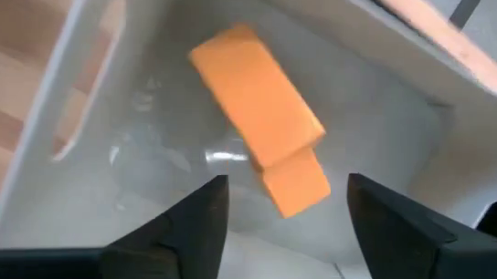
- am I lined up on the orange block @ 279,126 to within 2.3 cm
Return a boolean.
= true
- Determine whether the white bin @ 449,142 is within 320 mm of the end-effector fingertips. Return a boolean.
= true
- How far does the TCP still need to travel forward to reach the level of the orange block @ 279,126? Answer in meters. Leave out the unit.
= 0.037
